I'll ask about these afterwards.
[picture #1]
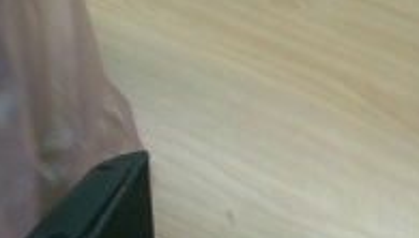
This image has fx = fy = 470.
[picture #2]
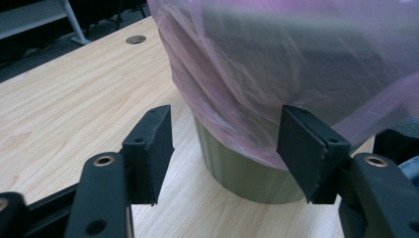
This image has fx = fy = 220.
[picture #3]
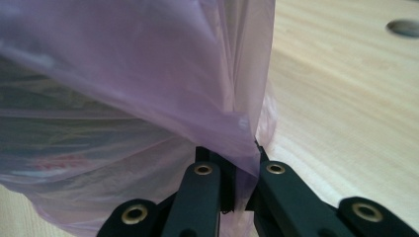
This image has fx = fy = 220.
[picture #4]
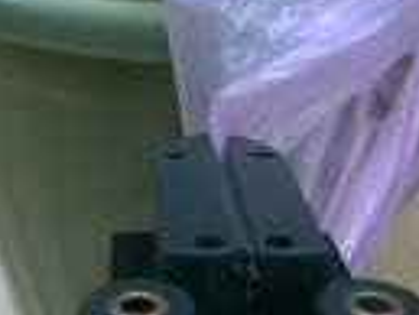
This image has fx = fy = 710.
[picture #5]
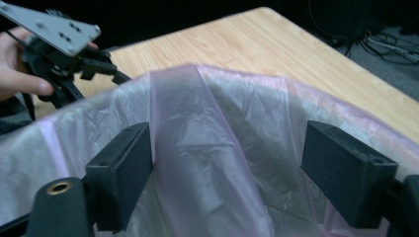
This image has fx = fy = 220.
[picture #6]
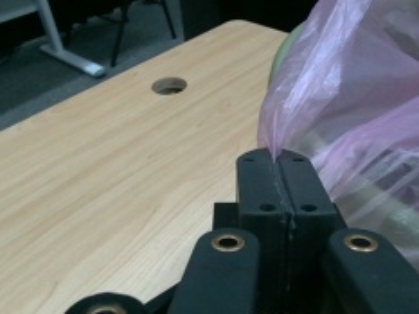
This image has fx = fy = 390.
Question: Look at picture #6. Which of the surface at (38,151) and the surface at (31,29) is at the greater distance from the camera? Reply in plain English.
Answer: Looking at the surface at (38,151) and the surface at (31,29), the one further back is the surface at (31,29).

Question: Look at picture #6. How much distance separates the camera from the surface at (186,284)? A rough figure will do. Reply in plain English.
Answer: In camera coordinates, the surface at (186,284) has a depth of 0.06 meters.

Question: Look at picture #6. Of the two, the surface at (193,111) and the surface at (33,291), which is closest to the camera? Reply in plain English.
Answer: From the camera's viewpoint, the closer of the surface at (193,111) and the surface at (33,291) is the surface at (33,291).

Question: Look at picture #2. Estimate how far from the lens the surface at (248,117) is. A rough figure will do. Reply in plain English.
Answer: The estimated depth of the surface at (248,117) from the camera is 0.13 meters.

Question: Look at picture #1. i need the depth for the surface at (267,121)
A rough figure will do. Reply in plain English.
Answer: The image puts the surface at (267,121) at a depth of 0.32 meters.

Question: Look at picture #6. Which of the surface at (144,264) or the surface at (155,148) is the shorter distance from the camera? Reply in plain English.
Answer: Weighing the surface at (144,264) against the surface at (155,148) for camera distance, the nearer is the surface at (144,264).

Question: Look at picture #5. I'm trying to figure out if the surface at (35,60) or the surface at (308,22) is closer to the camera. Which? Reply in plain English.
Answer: Weighing the surface at (35,60) against the surface at (308,22) for camera distance, the nearer is the surface at (35,60).

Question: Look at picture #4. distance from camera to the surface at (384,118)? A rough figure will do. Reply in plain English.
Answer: Looking through the camera, the surface at (384,118) is about 0.16 meters away.

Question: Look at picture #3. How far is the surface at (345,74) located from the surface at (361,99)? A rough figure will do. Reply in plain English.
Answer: Measured point to point, the surface at (345,74) and the surface at (361,99) are 0.04 meters apart.

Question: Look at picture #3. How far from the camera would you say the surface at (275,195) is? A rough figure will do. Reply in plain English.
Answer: The estimated depth of the surface at (275,195) from the camera is 0.06 meters.

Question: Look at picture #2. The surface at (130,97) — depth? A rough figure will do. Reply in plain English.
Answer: Measured from the camera, the surface at (130,97) is 0.36 meters away.

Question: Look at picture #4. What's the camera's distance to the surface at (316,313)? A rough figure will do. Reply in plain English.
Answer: The estimated depth of the surface at (316,313) from the camera is 0.08 meters.

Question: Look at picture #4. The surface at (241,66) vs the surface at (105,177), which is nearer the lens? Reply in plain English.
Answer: Of the surface at (241,66) and the surface at (105,177), the camera is closer to the surface at (241,66).

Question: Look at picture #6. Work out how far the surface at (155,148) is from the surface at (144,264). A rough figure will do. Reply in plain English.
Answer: distance from the surface at (155,148) to the surface at (144,264) is roughly 0.16 meters

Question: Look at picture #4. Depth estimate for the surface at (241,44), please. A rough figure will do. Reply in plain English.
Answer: The camera sees the surface at (241,44) at a depth of 0.14 meters.

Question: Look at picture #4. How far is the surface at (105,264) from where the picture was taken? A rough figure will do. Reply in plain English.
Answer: From where the picture was taken, the surface at (105,264) is about 0.22 meters away.

